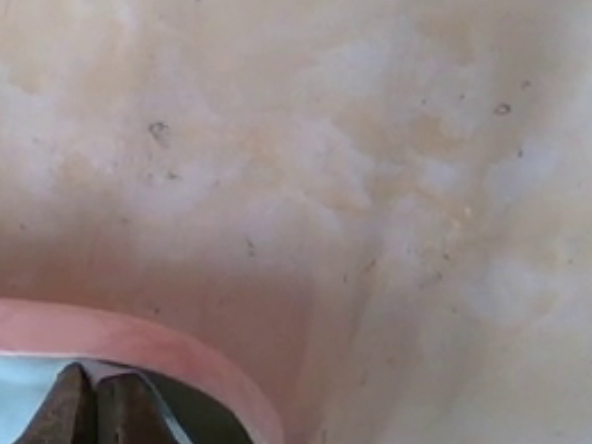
Prompt: how far away is point column 365, row 440 from the camera in this shot
Response: 18.0 centimeters

Prompt: Depth reading at point column 572, row 278?
Response: 16.8 centimeters

Prompt: Estimate depth: point column 310, row 183.
Response: 18.1 centimeters

Prompt: Is point column 119, row 167 further back in the scene than point column 572, row 171?
Response: yes

Prompt: i need the depth for point column 502, row 381
Response: 17.2 centimeters

Prompt: Is point column 242, row 354 in excess of 30 centimeters from the lens?
Response: no

